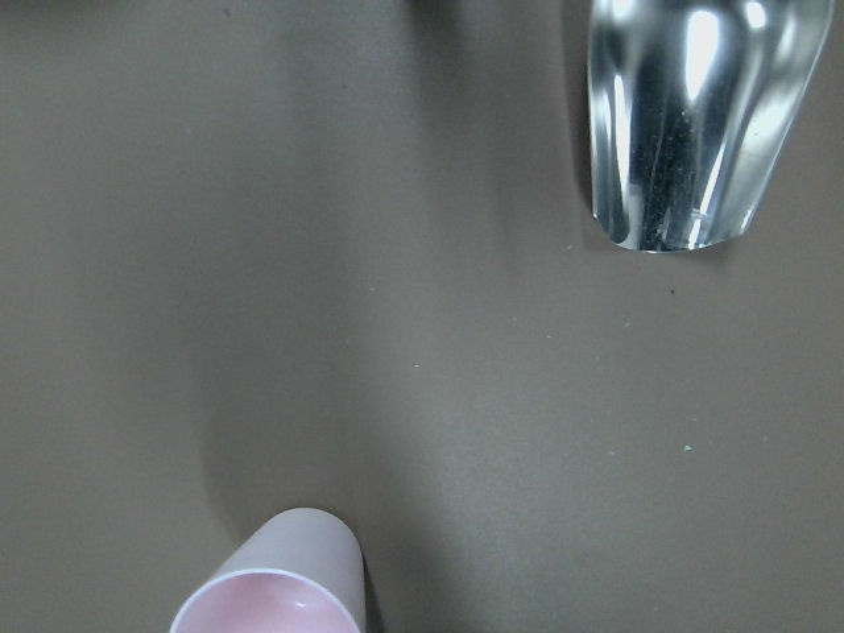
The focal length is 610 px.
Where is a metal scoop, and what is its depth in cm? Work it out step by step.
Pixel: (699, 82)
Opposite edges: (591, 125), (789, 125)
Span in the image = 789 - 591 = 198 px
Real span ≈ 8.6 cm
Depth = focal length * real span / span in the image = 610 * 8.6 / 198 = 26.5 cm
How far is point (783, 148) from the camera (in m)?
0.289
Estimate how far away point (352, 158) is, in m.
0.293
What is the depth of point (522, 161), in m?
0.292
